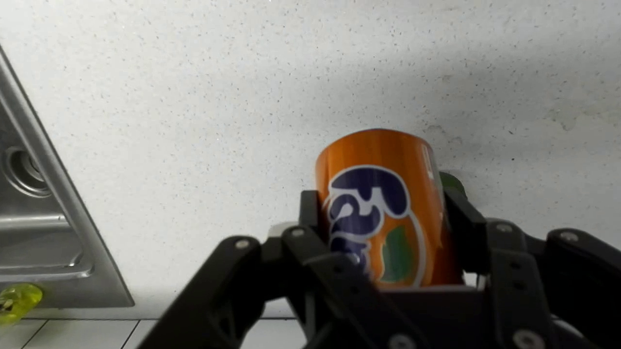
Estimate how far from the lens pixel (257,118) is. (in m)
0.449m

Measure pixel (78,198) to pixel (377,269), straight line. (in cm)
57.3cm

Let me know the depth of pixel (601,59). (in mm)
373mm

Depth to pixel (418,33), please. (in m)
0.381m

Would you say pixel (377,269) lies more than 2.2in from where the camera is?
yes

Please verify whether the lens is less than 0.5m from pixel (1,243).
no

